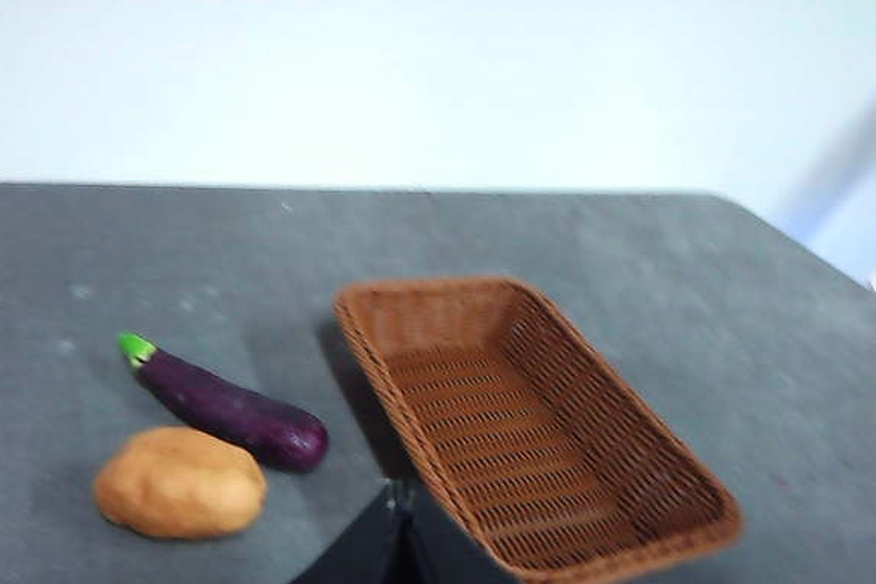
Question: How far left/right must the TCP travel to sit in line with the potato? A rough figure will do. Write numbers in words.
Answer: left twelve centimetres

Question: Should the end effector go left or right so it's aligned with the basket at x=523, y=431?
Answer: right

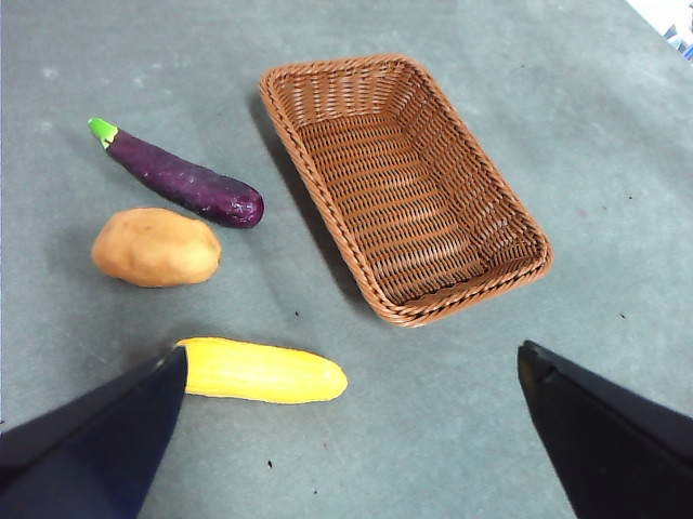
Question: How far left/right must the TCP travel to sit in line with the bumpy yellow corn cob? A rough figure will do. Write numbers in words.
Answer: left nine centimetres

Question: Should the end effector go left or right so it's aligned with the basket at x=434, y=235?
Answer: right

